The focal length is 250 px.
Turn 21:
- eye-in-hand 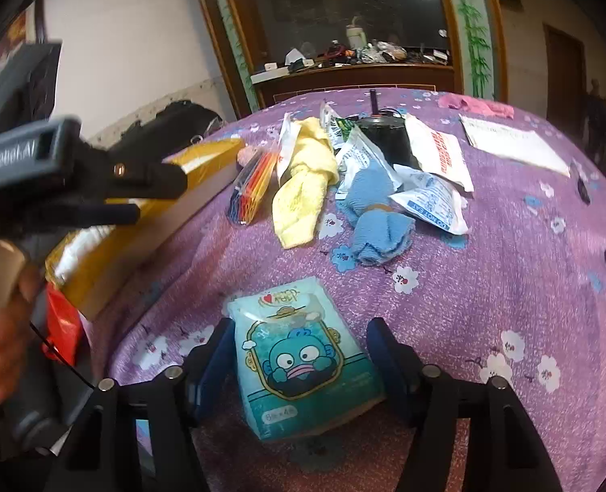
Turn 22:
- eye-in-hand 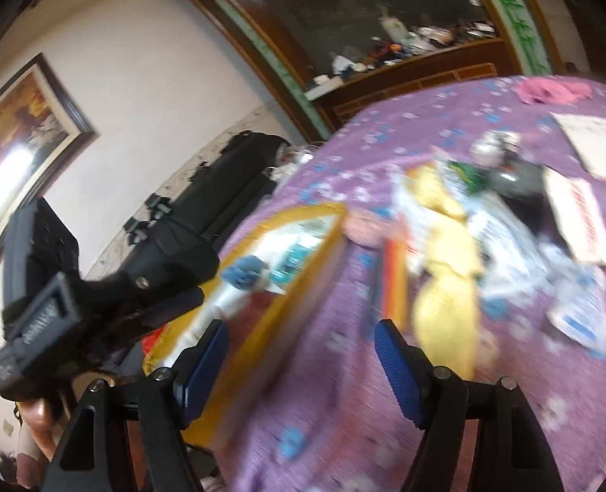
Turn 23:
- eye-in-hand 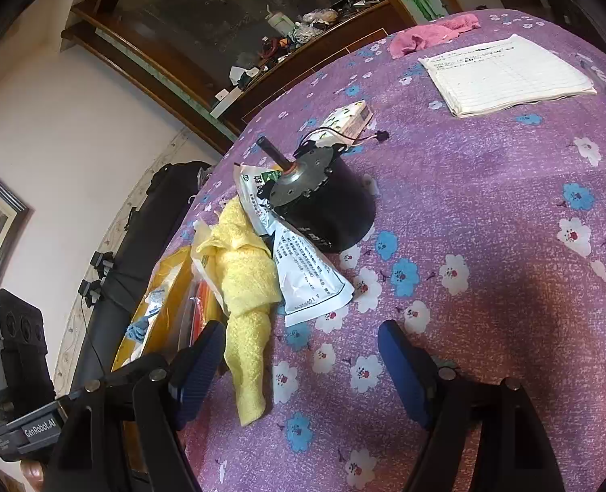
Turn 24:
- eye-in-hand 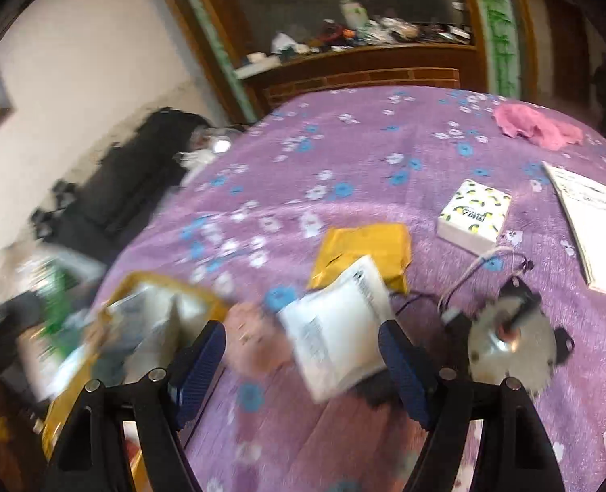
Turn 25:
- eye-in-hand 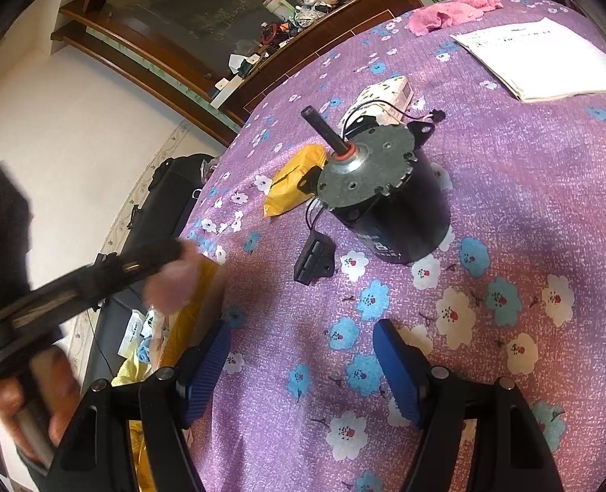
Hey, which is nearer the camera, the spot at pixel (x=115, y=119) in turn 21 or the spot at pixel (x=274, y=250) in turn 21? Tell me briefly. Closer: the spot at pixel (x=274, y=250) in turn 21
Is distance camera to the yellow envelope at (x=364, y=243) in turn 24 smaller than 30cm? Yes.
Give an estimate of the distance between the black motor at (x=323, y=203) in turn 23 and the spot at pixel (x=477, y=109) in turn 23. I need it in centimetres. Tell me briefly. I get 15.9cm.
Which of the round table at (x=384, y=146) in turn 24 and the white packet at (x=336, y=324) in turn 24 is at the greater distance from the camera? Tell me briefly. The round table is the farther one.
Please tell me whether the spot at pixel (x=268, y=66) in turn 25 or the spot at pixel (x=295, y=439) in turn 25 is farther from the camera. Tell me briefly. The spot at pixel (x=268, y=66) in turn 25 is further.
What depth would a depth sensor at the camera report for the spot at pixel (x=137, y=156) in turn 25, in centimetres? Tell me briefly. I'd say 133.4cm.
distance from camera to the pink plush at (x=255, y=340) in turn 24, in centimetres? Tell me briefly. 15.5cm, roughly.
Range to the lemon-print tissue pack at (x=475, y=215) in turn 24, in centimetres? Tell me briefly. Depth: 16.4cm.
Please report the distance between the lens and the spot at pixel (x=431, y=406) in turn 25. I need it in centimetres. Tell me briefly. About 5.9cm.
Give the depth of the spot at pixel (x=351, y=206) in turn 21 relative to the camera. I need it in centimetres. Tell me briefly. Looks like 17.4cm.
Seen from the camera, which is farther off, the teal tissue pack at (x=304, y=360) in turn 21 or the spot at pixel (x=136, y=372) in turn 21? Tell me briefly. It's the spot at pixel (x=136, y=372) in turn 21.
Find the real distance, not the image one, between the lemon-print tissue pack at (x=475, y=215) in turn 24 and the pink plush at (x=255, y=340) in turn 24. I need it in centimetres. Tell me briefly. Roughly 19.2cm in a straight line.
